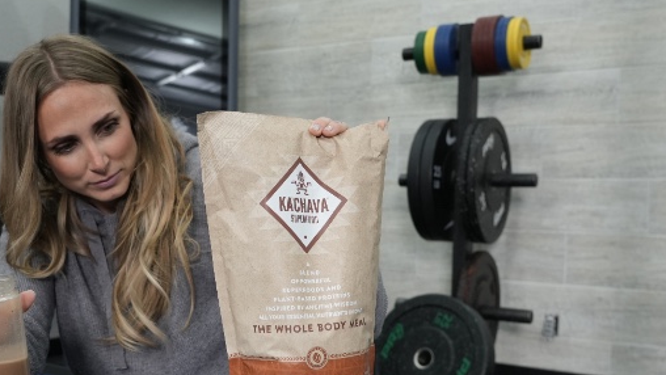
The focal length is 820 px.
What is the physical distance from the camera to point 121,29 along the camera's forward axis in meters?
3.10

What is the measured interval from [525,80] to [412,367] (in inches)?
46.3

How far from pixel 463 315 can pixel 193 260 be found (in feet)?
4.72

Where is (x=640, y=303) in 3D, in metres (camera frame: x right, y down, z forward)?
(1.03, 0.40, 2.91)

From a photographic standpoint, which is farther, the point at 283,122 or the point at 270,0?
the point at 270,0

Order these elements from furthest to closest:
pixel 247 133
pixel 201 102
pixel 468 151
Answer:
pixel 201 102, pixel 468 151, pixel 247 133

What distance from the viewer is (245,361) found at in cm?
106

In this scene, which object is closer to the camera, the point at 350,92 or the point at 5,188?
the point at 5,188

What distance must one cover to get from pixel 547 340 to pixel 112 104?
2.27 meters

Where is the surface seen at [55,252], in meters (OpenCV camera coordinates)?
(-0.41, 0.10, 1.19)

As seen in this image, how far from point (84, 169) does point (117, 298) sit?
19 centimetres

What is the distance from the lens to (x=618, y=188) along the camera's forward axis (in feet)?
9.64

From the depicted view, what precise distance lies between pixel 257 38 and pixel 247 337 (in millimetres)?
2673

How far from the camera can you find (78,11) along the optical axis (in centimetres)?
299

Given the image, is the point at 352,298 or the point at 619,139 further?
the point at 619,139

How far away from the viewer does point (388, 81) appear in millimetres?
3289

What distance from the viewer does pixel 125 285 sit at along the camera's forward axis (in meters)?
1.16

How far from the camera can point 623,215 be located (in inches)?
115

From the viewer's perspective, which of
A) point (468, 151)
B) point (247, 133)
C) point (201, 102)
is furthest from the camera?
point (201, 102)

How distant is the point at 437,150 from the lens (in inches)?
106

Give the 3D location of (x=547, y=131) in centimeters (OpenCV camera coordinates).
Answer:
(75, -19, 305)

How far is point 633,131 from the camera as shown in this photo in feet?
9.60

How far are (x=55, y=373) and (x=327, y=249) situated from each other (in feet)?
3.84
